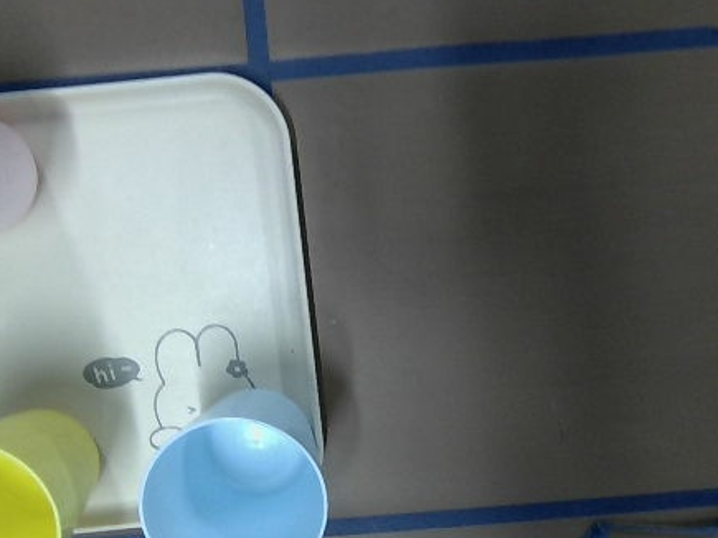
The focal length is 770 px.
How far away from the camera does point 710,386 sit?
1.291ft

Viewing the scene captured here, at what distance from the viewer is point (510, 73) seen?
1.226ft

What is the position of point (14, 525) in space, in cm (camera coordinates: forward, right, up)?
(36.1, -16.5, -12.3)

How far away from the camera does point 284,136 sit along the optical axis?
1.208 feet

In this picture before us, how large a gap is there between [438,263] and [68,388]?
0.650ft

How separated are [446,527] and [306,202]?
186mm

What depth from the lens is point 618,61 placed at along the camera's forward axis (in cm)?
37.4

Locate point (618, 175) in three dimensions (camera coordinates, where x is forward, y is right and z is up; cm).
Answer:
(38.0, 12.8, 4.6)

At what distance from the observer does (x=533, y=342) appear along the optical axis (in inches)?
15.34

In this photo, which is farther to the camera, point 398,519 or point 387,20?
point 398,519

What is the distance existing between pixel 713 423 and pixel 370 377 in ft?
0.59

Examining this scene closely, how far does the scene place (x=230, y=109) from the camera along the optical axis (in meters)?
0.37

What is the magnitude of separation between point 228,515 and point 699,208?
0.28m

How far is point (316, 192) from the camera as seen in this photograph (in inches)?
14.93

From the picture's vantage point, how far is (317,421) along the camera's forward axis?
38.0 cm

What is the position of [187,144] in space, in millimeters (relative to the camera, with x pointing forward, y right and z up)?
(373, -83, 60)

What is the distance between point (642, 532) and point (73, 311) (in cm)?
31.8

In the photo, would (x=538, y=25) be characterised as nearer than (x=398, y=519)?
Yes

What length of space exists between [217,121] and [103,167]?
6.0 cm

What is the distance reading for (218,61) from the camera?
371 millimetres
